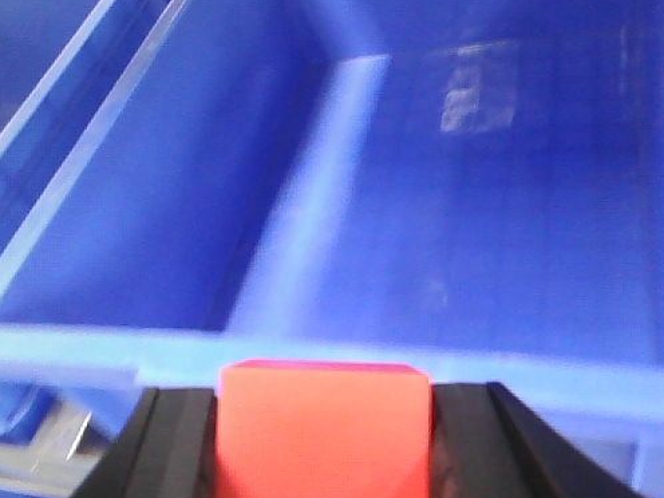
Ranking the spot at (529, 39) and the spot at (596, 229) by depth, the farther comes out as the spot at (529, 39).
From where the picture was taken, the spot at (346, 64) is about 681 millimetres away.
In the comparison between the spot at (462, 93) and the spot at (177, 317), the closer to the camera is the spot at (177, 317).
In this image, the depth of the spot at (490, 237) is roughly 487 millimetres.
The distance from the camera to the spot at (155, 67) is 461 millimetres.
